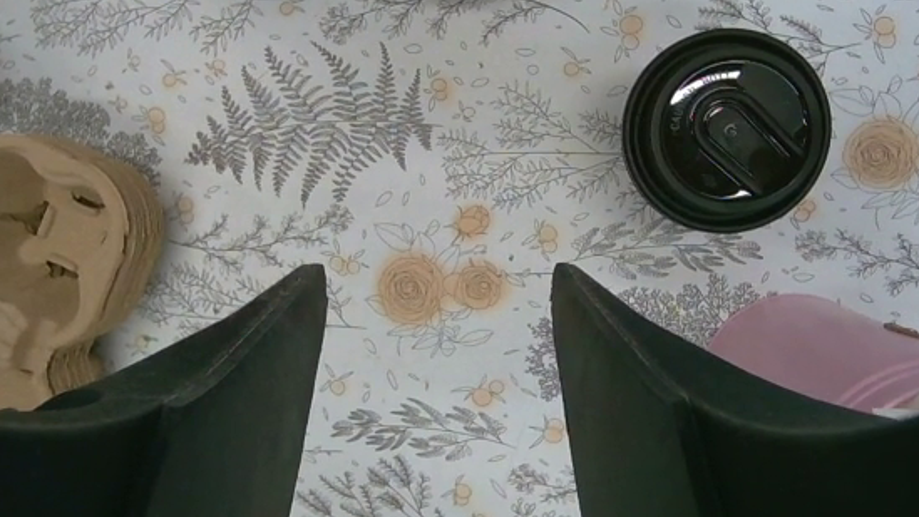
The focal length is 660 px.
The black lid at column 727, row 112 is at a depth of 28cm.
Horizontally, the brown pulp cup tray at column 46, row 241 is offset from the gripper to the left.
With respect to the gripper tips, the lateral displacement of the black lid at column 727, row 112 is 12cm to the right.
The forward distance from the fingertips along the gripper's axis to the brown pulp cup tray at column 46, row 241 is 15cm.
